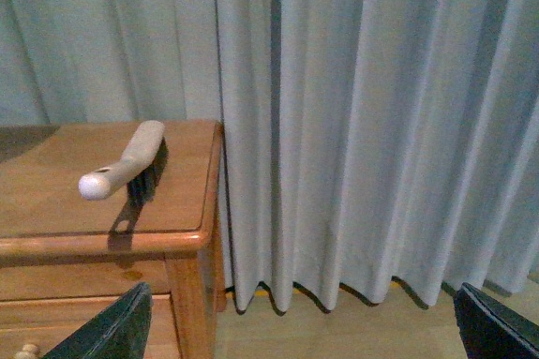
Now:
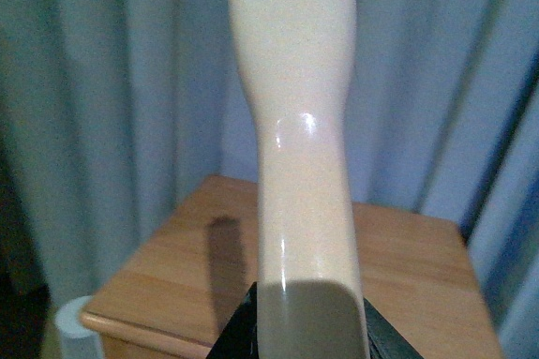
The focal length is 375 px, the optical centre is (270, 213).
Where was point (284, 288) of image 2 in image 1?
moved
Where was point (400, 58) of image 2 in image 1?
out of view
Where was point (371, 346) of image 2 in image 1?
on the gripper
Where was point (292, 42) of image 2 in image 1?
out of view
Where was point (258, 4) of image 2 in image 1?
out of view
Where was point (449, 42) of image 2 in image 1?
out of view
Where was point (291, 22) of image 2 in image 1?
out of view
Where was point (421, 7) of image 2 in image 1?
out of view
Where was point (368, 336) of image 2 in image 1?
on the gripper
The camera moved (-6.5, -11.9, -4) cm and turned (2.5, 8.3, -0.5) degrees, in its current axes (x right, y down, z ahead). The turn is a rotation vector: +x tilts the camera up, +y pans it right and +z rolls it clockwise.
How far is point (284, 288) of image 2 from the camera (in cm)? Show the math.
Same point in image 1: it moved, so can't triangulate
Depth ≈ 7.8 cm
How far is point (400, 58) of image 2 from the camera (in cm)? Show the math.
Same point in image 1: out of view, so can't triangulate
Depth ≈ 60.3 cm
